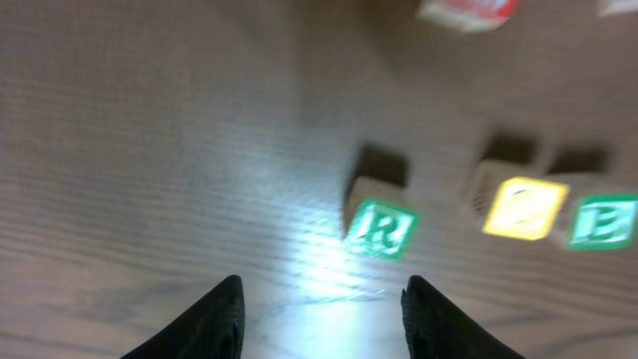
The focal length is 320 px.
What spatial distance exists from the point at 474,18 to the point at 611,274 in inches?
7.54

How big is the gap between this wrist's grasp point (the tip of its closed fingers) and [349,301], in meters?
0.13

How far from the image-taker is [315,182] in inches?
7.27

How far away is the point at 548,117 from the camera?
171 mm

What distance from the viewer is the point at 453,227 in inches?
7.64

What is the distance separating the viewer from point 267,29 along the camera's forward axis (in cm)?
15.7

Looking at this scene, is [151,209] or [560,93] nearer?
[560,93]

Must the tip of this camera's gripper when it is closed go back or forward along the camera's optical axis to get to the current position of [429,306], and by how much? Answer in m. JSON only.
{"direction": "back", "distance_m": 0.023}

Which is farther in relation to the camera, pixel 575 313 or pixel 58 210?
pixel 575 313

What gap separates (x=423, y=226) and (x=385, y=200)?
0.154ft

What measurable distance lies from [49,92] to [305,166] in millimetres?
139

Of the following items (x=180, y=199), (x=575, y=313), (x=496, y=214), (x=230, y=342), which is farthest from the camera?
(x=575, y=313)

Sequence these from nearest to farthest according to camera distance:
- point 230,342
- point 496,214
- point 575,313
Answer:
1. point 230,342
2. point 496,214
3. point 575,313

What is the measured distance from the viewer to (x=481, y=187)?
17.5 cm

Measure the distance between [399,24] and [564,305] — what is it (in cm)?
21.0

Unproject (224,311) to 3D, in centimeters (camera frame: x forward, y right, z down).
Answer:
(8.1, -2.4, 3.3)

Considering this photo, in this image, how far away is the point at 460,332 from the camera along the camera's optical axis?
62mm

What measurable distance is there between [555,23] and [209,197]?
0.20m

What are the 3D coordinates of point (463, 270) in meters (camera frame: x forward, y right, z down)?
(0.205, 0.090, 0.057)

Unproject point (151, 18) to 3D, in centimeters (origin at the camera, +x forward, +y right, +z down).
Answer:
(15.5, -8.3, -7.8)

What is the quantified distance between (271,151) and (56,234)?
5.72 inches

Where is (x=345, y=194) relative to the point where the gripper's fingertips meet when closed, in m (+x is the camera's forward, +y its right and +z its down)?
(0.092, 0.015, -0.025)

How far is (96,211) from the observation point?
0.19 m

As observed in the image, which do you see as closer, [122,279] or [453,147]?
[453,147]

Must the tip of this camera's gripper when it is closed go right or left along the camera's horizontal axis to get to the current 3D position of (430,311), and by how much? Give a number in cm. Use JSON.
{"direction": "right", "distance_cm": 2.5}

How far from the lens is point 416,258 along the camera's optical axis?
20.2 cm

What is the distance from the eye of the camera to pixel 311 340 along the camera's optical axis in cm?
22.5
